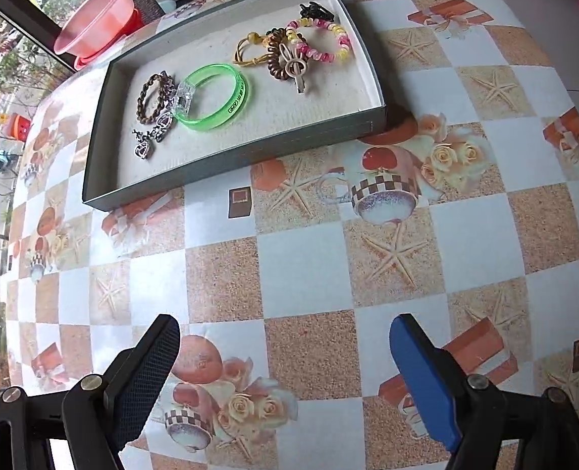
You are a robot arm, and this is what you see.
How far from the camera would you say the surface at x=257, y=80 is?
269 mm
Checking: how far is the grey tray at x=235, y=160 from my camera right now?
241 mm
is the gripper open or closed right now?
it's open, with a wide gap between the two fingers.
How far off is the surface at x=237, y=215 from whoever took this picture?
248 mm
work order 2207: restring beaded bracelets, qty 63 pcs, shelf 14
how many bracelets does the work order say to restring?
63 pcs
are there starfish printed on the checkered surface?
yes, several of them
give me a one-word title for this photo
trinkets
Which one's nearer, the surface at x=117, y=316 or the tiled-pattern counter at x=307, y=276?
The tiled-pattern counter at x=307, y=276
